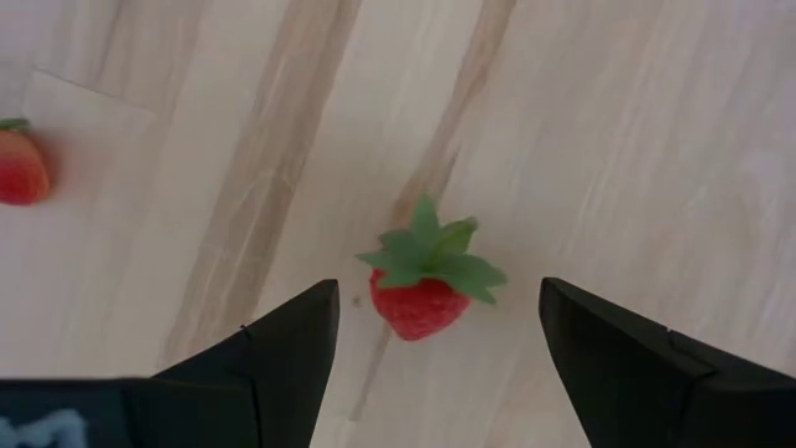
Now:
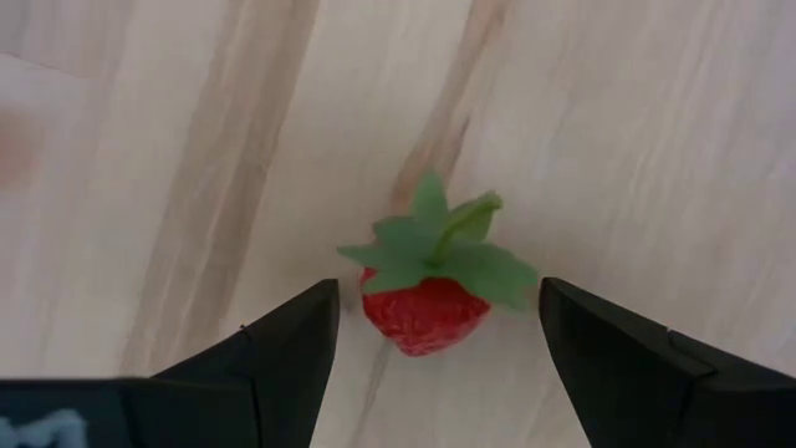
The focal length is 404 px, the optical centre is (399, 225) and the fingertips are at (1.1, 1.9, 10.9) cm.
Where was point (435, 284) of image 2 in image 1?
[429, 283]
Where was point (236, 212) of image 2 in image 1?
[269, 220]
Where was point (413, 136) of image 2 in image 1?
[412, 166]
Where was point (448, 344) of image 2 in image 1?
[437, 330]
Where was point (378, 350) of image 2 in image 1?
[380, 335]
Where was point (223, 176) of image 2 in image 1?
[259, 191]
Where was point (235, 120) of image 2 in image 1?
[271, 147]
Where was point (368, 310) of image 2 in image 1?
[375, 301]
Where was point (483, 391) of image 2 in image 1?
[463, 371]
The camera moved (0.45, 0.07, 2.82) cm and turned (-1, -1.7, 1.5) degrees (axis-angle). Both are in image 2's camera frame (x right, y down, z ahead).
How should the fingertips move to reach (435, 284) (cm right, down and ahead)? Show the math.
Same point in image 1: (429, 283)
Lens distortion: small
Corrected for the turn = (429, 283) rotated by (1, 1.7, -1.5) degrees = (442, 275)
Parallax in y = 275 - 284 = -9 px, too small to triangulate
Depth by eye ≈ 8.5 cm
Right of the camera = (x - centre x) · depth / focal length = (435 - 399) · 8.5 / 404 = 0.8 cm
Down from the camera = (y - centre y) · depth / focal length = (284 - 225) · 8.5 / 404 = 1.2 cm
From the fingertips = (right, down, depth) - fingertips = (0.8, 1.2, 8.5) - (1.1, 1.9, 10.9) = (-0.3, -0.7, -2.4) cm
Between the fingers? maybe
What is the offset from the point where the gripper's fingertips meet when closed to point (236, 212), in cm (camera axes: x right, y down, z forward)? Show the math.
Same point in image 1: (269, 220)
Lens distortion: small
Corrected for the turn = (269, 220) rotated by (1, 1.7, -1.5) degrees = (282, 216)
Parallax in x = 282 - 236 = 46 px
Pixels from centre = 282 - 399 = -117 px
Depth = (focal length · move right - pixels from centre · move ahead) / parallax = (404 · 0.45 - (-117) · 2.82) / 46 = (181.8 - (-329.94)) / 46 = 511.74 / 46 = 11.1 cm
Right of the camera = (x - centre x) · depth / focal length = (236 - 399) · 11.1 / 404 = -4.5 cm
Down from the camera = (y - centre y) · depth / focal length = (212 - 225) · 11.1 / 404 = -0.4 cm
From the fingertips = (right, down, depth) - fingertips = (-4.5, -0.4, 11.1) - (1.1, 1.9, 10.9) = (-5.6, -2.3, 0.2) cm
Between the fingers? no
